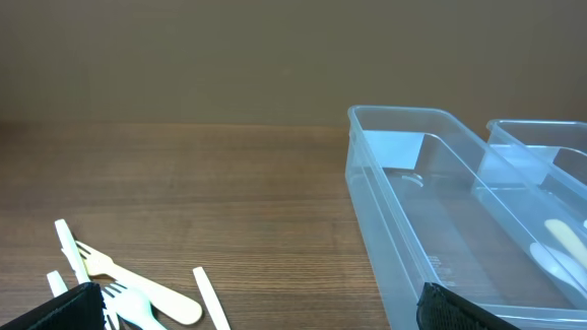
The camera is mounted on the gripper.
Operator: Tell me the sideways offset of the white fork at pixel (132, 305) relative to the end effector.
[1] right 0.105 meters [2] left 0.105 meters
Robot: 2
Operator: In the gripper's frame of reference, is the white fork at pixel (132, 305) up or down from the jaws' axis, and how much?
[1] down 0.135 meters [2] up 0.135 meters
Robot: 1
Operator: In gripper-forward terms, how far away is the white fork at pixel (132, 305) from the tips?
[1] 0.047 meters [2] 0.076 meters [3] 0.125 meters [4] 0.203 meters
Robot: 3
